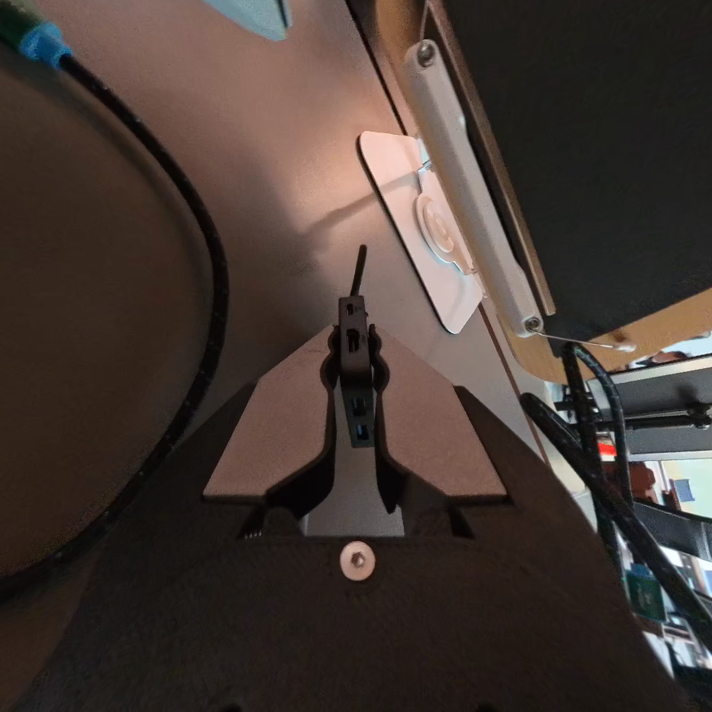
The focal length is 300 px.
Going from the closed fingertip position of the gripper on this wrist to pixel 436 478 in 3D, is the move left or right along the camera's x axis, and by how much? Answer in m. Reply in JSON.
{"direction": "right", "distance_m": 0.019}

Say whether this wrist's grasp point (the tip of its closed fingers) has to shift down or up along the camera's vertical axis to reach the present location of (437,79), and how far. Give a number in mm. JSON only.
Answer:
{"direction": "up", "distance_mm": 157}

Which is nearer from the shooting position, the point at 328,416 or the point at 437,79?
the point at 328,416

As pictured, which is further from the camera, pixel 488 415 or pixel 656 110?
pixel 656 110

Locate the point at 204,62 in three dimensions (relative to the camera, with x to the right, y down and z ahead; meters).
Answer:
(-0.090, -0.174, 0.177)

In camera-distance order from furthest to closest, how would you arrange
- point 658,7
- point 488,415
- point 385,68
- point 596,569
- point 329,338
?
point 385,68 → point 658,7 → point 329,338 → point 488,415 → point 596,569

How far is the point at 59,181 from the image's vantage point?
0.115 meters

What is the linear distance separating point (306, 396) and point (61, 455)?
0.279 feet

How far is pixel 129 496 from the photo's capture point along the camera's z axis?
0.340ft

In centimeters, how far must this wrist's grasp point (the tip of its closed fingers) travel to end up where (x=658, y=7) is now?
26.6

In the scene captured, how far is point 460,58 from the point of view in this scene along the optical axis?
18.9 centimetres

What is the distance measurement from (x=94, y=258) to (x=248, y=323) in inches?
2.57

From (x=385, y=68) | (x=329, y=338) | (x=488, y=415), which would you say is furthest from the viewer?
(x=385, y=68)

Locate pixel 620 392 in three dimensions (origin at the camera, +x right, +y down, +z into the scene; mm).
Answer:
(588, 82, 664)

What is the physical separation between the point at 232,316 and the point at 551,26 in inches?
10.12

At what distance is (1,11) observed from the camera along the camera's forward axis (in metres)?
0.106

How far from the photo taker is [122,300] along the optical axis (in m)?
0.121

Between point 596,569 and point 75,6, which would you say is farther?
point 75,6

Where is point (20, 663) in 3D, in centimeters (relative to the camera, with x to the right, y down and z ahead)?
(-9.4, 8.6, 8.3)

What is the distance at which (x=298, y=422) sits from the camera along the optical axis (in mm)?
82

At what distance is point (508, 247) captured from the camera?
21.2 centimetres

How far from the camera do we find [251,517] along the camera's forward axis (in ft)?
0.198

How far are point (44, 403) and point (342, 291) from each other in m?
0.165

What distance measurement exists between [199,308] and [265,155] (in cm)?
12.2

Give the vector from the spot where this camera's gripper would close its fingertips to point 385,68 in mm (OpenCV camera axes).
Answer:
(38, -349, 224)

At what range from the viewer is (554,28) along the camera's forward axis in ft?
0.595

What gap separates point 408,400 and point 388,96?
0.438m
